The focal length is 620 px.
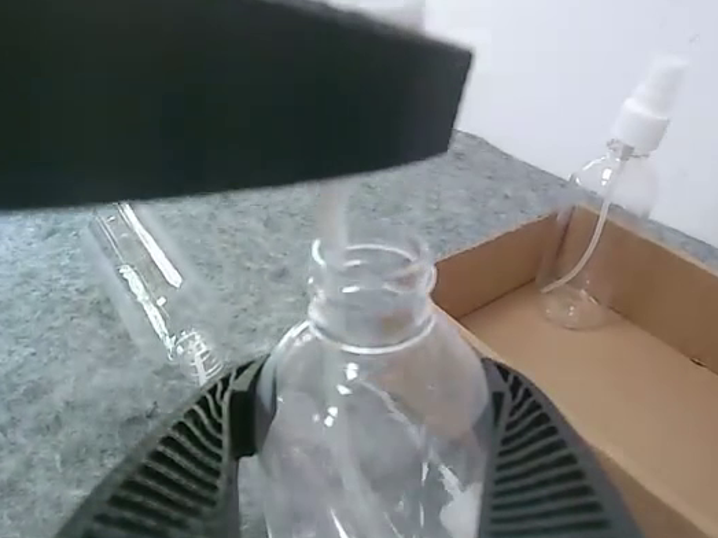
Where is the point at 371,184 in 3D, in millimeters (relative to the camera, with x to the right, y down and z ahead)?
(9, -64, 463)

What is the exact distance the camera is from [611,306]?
366 millimetres

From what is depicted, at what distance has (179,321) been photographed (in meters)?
0.316

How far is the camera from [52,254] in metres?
0.347

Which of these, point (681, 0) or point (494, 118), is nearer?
point (681, 0)

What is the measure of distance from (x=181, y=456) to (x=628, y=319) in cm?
32.1

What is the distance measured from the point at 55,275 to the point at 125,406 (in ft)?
0.345

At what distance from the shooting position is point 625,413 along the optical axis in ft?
0.984

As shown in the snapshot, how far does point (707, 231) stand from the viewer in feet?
1.485

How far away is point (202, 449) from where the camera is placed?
98mm

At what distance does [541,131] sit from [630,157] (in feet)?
0.746

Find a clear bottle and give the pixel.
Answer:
(374, 420)

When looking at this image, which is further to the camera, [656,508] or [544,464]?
[656,508]

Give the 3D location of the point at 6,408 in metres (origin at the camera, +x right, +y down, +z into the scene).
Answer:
(-0.145, 0.057, 0.261)

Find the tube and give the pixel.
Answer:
[330,213]

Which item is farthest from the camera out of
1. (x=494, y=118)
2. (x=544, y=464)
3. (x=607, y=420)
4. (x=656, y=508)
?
(x=494, y=118)

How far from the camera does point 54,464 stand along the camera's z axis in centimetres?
24.3

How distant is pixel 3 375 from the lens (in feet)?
0.901

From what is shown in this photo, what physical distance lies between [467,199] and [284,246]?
0.155 m
